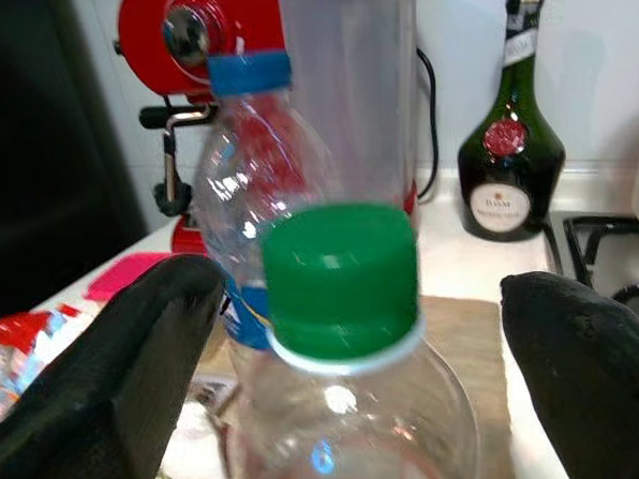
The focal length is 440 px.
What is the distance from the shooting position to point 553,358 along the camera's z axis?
0.255 ft

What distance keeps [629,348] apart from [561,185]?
43.9 cm

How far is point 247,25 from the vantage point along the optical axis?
310 millimetres

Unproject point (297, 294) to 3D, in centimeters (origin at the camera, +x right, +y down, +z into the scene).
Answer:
(-0.4, 0.9, 7.3)

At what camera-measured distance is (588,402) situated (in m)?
0.069

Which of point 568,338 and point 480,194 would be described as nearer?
point 568,338

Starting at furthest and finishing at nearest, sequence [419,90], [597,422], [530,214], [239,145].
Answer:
[419,90], [530,214], [239,145], [597,422]

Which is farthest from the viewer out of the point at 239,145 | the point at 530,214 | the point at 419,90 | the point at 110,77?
the point at 110,77

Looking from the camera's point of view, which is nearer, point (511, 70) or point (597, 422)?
point (597, 422)

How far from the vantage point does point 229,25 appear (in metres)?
0.313

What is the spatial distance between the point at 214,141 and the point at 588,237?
0.373 meters

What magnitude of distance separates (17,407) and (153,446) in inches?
0.85

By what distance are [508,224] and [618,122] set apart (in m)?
0.143

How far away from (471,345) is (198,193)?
0.760ft

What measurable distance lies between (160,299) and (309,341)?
0.026m

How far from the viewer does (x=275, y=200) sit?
14.5 centimetres

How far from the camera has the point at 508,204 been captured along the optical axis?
397 millimetres

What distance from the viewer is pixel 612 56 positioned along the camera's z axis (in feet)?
1.289

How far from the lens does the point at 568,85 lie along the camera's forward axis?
413 millimetres

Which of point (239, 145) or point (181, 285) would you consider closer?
point (181, 285)

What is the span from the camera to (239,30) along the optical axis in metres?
0.313

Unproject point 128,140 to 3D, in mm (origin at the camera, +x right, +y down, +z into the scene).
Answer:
(-294, -152, 670)

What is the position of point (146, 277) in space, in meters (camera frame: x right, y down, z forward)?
(-0.032, 0.007, 0.080)
